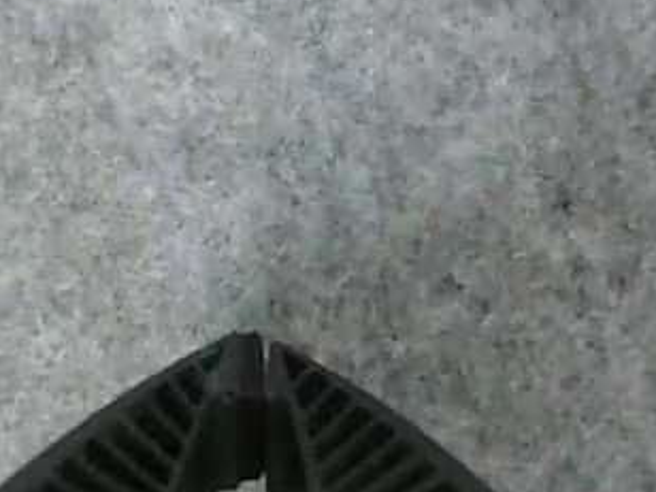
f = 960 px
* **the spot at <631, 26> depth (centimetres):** 13.7
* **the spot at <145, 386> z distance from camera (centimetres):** 11.6
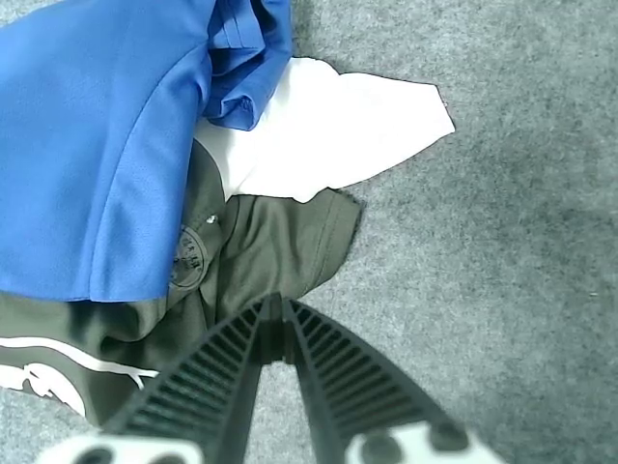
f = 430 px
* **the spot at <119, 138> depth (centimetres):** 20.2
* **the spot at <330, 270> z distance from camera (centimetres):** 26.0
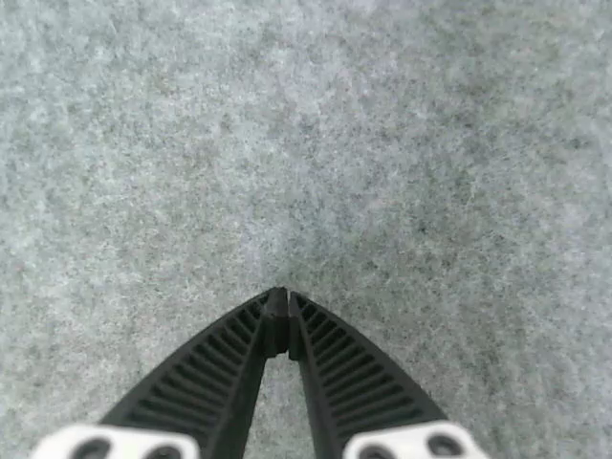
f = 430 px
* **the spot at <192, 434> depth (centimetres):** 7.5
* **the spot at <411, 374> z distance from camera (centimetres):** 13.3
